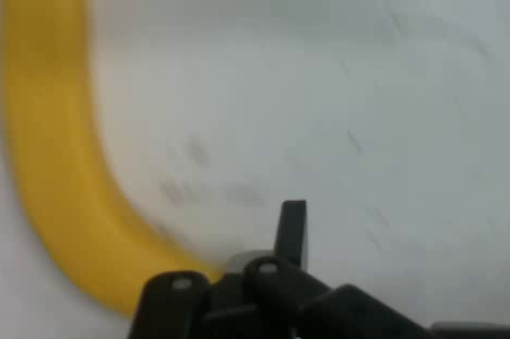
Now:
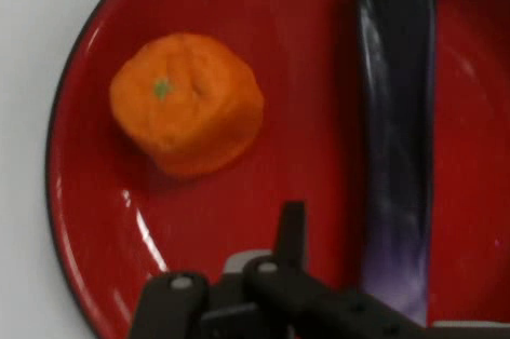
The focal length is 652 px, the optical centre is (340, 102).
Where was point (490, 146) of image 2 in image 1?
out of view
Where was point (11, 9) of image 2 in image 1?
out of view
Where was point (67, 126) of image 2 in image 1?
out of view
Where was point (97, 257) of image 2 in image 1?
out of view
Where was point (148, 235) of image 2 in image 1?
out of view
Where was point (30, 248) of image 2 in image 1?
out of view
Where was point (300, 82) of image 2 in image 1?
out of view
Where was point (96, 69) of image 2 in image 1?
out of view
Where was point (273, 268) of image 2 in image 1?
on the gripper
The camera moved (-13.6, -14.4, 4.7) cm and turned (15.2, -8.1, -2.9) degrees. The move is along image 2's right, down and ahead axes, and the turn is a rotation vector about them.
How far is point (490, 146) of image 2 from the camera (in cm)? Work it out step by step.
Match in image 1: out of view, so can't triangulate
Depth by eye ≈ 30.1 cm
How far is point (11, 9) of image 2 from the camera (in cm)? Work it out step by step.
Match in image 1: out of view, so can't triangulate
Depth by eye ≈ 32.9 cm
